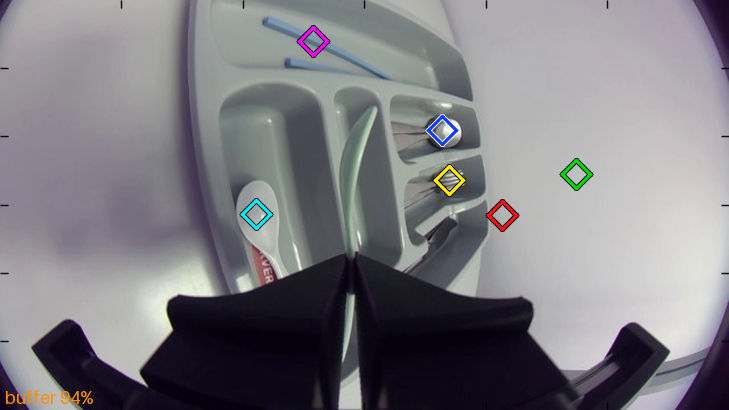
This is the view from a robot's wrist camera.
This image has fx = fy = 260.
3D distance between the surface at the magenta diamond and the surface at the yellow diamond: 246 mm
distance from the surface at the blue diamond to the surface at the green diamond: 377 mm
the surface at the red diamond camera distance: 546 mm
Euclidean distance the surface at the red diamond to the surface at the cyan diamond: 580 mm
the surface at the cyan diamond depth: 139 mm
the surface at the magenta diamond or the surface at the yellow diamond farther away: the surface at the yellow diamond
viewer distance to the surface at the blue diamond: 318 mm
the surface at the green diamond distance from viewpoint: 404 mm
